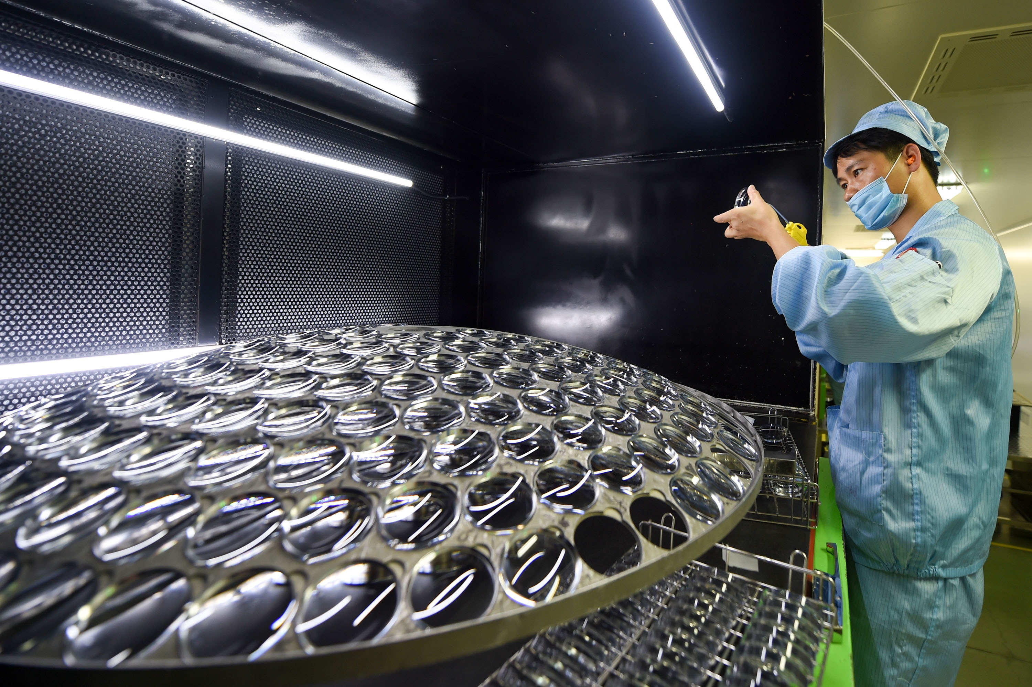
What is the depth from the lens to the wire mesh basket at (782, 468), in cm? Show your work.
Edges: (772, 408), (769, 522)
True size across the line of sight ≈ 31.4 cm
Size in the image = √((772 - 769)² + (522 - 408)²) = 114 px
Focal length ≈ 480 px
Depth = focal length × true size / size in the image = 480 × 31.4 / 114 = 132.2 cm
